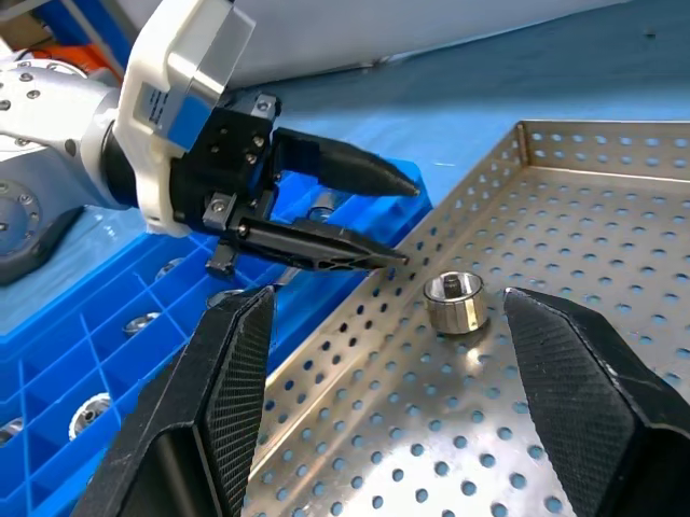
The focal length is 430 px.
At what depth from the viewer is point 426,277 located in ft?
0.910

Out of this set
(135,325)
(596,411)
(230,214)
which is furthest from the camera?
(135,325)

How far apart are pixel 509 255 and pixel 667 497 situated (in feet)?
0.724

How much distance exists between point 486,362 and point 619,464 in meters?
0.161

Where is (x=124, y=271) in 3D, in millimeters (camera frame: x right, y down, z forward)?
(-203, 7, 399)

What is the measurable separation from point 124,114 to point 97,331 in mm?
255

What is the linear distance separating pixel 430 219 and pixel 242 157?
5.17 inches

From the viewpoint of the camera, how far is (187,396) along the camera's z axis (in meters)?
0.063

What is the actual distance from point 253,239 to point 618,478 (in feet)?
0.552

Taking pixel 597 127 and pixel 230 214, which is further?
pixel 597 127

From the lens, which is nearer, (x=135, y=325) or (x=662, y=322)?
(x=662, y=322)

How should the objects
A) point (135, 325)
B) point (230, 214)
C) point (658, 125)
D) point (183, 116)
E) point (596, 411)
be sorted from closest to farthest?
point (596, 411) → point (183, 116) → point (230, 214) → point (658, 125) → point (135, 325)

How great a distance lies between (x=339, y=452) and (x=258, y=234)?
0.378ft

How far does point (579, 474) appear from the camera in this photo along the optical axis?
0.238 ft

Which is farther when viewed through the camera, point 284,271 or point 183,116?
point 284,271

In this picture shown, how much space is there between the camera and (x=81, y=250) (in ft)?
2.091

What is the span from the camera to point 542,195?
295mm

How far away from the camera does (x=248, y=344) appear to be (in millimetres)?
81

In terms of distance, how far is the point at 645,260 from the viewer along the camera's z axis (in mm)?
225

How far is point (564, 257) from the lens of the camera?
24.8 cm

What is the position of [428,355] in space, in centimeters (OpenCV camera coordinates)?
(4.8, 5.0, 23.5)

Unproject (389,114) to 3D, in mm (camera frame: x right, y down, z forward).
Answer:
(61, -185, 525)

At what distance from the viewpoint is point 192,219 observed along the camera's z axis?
0.197 m
